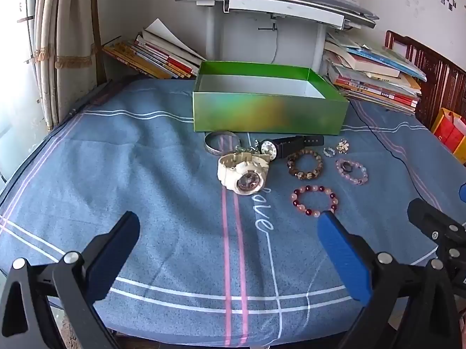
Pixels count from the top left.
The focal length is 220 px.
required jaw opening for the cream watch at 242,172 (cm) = 5.7
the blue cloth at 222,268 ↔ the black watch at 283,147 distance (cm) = 18.3
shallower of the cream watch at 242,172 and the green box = cream watch
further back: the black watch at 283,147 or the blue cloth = black watch
